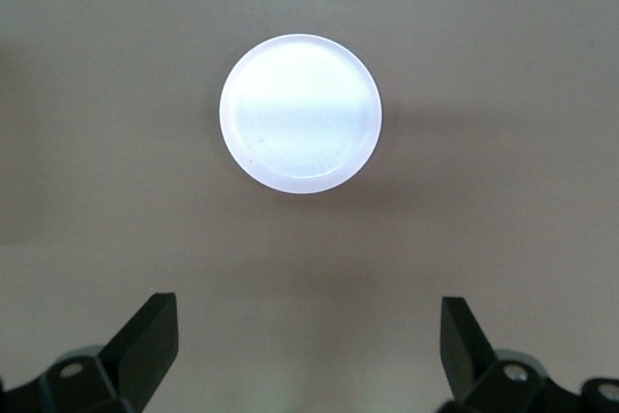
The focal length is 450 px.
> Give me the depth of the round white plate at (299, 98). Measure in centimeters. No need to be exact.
53 cm.
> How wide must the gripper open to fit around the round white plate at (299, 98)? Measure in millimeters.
185 mm.
